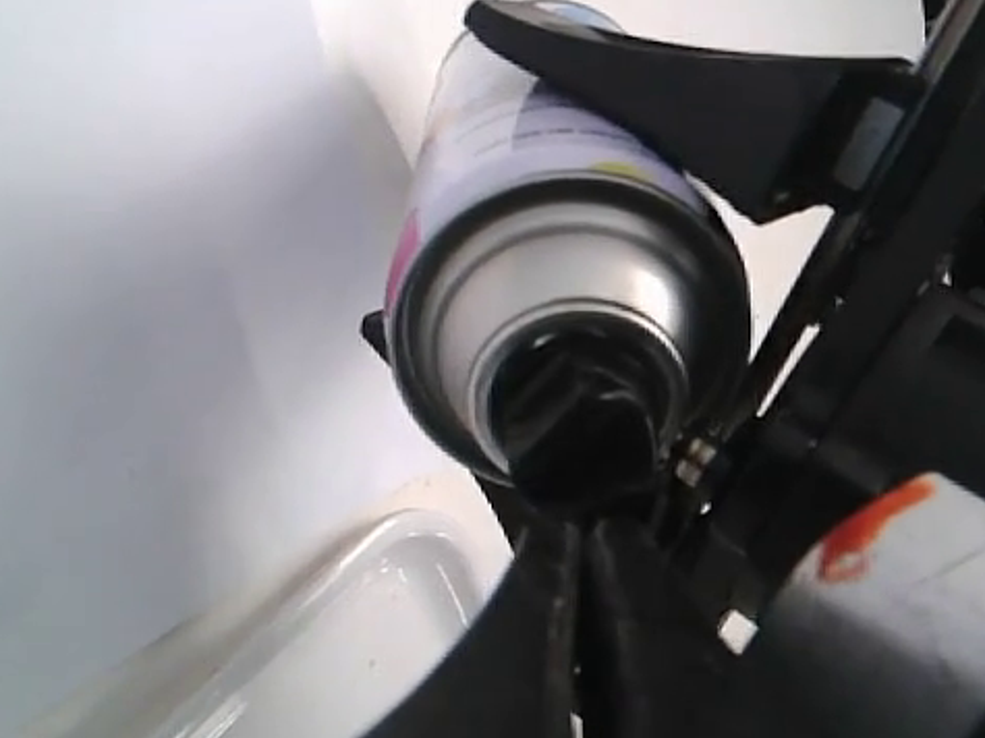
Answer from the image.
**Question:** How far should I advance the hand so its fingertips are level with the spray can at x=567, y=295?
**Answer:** 0.028 m

